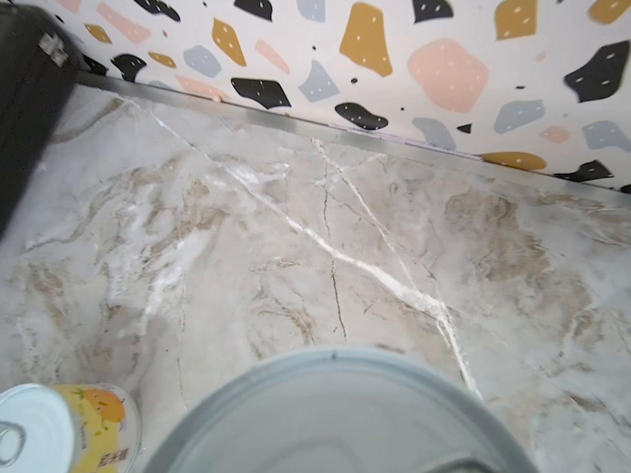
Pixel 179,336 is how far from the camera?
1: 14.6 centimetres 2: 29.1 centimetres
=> 2
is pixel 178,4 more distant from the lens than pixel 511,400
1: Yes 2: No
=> 1
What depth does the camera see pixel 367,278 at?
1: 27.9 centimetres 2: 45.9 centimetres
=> 1
